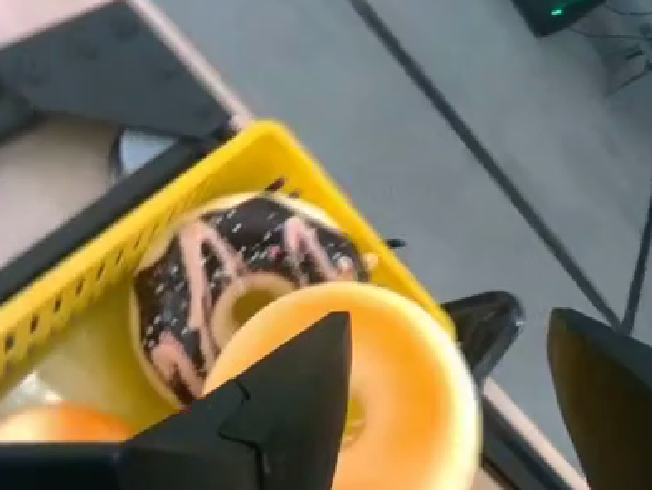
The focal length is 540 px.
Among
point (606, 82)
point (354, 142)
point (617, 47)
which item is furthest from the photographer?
point (617, 47)

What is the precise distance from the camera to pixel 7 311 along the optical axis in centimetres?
14.1

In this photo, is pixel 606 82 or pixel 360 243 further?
pixel 606 82

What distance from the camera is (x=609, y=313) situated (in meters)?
1.917

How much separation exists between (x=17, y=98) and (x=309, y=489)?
0.169m

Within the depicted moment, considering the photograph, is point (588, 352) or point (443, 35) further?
point (443, 35)

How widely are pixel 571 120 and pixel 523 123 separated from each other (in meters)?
0.406

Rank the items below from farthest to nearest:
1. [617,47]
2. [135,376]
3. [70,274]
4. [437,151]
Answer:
[617,47] > [437,151] > [135,376] > [70,274]

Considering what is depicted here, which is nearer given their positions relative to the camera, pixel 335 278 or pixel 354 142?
pixel 335 278

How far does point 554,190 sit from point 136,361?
203.9 centimetres

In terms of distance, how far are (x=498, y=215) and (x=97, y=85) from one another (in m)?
1.675

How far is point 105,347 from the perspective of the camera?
0.196m

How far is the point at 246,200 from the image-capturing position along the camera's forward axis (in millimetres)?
183

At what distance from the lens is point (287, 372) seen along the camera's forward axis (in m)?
0.077

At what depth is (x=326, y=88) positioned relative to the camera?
1.501 metres

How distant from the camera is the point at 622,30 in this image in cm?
285.4

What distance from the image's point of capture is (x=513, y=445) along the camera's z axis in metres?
0.269

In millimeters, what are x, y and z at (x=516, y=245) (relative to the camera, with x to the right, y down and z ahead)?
(646, 0, 1749)

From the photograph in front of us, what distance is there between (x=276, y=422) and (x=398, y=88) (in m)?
1.710

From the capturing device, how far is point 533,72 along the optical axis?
7.233ft

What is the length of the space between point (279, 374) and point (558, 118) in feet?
7.908

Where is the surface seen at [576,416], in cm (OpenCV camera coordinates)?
(4.3, 3.0, 8.7)

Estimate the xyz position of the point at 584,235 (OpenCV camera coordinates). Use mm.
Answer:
(1025, -40, 2005)
